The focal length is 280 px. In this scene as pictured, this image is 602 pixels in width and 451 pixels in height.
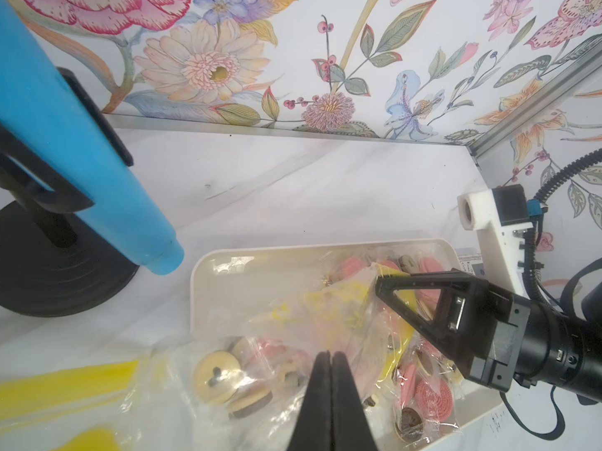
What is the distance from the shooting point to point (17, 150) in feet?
0.384

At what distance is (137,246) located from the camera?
180 millimetres

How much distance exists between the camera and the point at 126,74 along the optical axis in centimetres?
32.4

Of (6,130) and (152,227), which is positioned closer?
(6,130)

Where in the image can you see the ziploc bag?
(317, 314)

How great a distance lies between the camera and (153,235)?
0.597ft

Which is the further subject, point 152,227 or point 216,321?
point 216,321

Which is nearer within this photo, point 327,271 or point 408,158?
point 327,271

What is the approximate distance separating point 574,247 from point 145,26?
0.797m

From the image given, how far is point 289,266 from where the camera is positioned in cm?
33.8

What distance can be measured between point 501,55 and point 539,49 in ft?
0.261

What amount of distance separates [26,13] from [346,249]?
1.222 feet

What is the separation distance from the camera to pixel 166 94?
14.06 inches

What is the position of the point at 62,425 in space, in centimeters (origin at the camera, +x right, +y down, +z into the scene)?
(-17.3, 13.7, 23.5)

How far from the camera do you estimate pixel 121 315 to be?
27.2 cm

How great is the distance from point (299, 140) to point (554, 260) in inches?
23.96

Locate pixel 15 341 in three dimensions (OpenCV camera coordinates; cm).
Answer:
(-21.6, 8.2, 24.4)

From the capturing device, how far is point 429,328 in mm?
229
